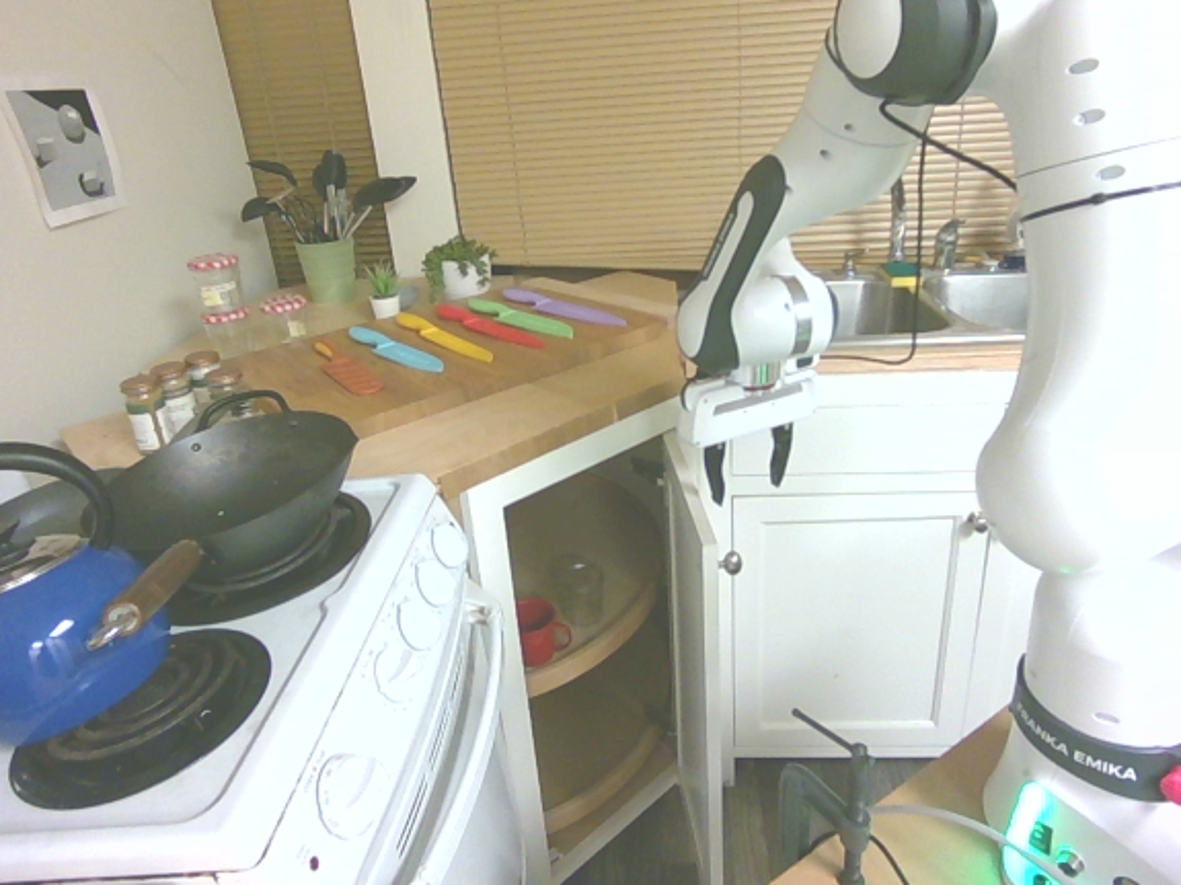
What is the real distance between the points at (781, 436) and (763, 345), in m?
0.25
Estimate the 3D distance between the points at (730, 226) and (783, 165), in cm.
8.3
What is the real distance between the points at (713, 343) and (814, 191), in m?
0.19
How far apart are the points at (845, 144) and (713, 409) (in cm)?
39.8
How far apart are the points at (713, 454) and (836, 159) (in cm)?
44.6
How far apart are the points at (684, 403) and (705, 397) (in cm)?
2.7
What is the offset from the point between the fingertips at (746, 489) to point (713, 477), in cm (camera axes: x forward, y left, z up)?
-3.2, 4.9, 2.0
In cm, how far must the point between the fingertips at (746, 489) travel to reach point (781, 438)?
8.5
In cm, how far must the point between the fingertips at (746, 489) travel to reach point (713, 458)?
8.7
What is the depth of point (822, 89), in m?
0.68
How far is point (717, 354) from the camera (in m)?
0.86
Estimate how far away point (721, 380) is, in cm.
101.4
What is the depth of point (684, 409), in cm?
101.4
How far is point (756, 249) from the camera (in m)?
0.78
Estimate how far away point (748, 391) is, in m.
1.01
